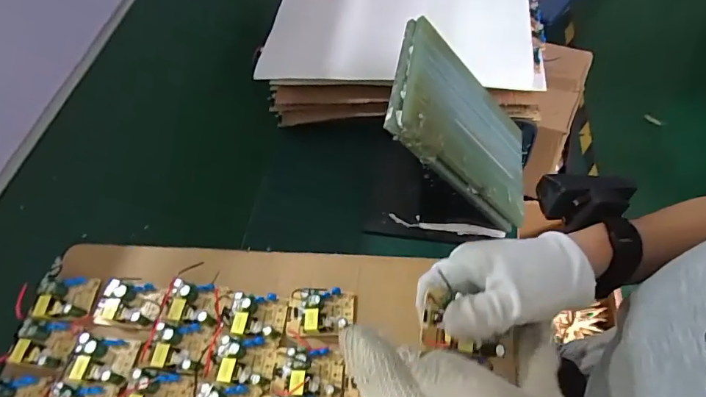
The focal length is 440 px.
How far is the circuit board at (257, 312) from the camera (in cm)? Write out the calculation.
Edges: (221, 314), (286, 314)
Physical size ≈ 5.1 cm
Apparent size = 286 - 221 = 65 px
Depth = focal length × physical size / apparent size = 440 × 5.1 / 65 = 34.5 cm
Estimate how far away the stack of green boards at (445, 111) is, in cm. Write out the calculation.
Edges: (396, 66), (523, 218)
Physical size ≈ 25.8 cm
Apparent size = √((523 - 396)² + (218 - 66)²) = 198 px
Depth = focal length × physical size / apparent size = 440 × 25.8 / 198 = 57.3 cm
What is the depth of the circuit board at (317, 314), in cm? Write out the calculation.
Edges: (286, 313), (355, 312)
Physical size ≈ 5.4 cm
Apparent size = √((355 - 286)² + (313 - 312)²) = 69 px
Depth = focal length × physical size / apparent size = 440 × 5.4 / 69 = 34.4 cm
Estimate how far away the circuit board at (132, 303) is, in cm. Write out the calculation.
Edges: (96, 303), (161, 303)
Physical size ≈ 5.2 cm
Apparent size = 161 - 96 = 65 px
Depth = focal length × physical size / apparent size = 440 × 5.2 / 65 = 35.2 cm
